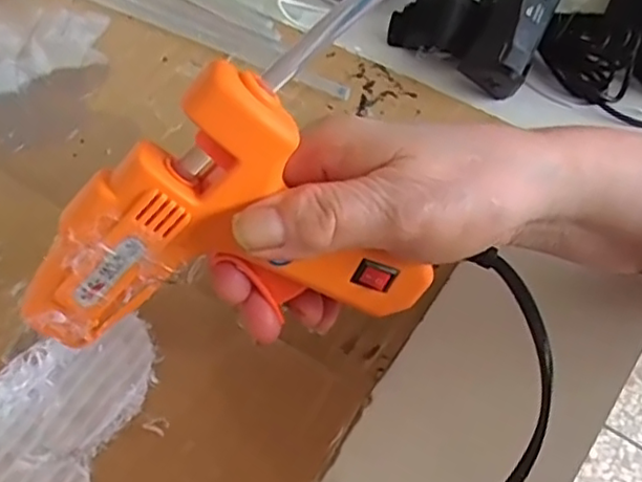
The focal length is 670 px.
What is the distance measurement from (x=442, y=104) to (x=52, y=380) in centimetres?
25.7

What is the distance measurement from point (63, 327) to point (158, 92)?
197 mm

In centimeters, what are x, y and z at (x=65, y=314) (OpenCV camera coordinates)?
(-8.6, 2.5, 22.5)

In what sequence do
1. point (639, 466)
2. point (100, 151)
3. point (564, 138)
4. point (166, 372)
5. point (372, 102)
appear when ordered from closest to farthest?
point (564, 138) → point (166, 372) → point (100, 151) → point (372, 102) → point (639, 466)

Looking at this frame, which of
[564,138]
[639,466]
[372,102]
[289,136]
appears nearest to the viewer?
[289,136]

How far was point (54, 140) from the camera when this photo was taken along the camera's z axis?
0.36m

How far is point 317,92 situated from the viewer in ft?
1.28

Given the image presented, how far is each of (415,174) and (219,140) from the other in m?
0.06

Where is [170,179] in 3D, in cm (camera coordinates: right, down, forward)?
(-4.7, -1.9, 20.9)

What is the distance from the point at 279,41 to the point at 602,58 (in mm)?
194

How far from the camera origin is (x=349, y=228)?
0.21 m

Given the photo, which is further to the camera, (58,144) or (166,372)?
(58,144)

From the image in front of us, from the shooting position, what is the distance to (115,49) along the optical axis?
0.41 m

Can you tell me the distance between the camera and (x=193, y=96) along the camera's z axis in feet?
0.65

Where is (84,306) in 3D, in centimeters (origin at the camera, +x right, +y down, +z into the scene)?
(-7.8, 2.2, 22.2)

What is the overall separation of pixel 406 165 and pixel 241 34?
24.0 cm

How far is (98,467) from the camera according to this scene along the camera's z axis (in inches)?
9.81

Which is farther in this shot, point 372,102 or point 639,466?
point 639,466

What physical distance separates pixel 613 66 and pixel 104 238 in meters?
0.32

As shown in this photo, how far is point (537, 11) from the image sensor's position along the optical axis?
15.20 inches

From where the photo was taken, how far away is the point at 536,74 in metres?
0.42

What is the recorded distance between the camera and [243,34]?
0.42 meters
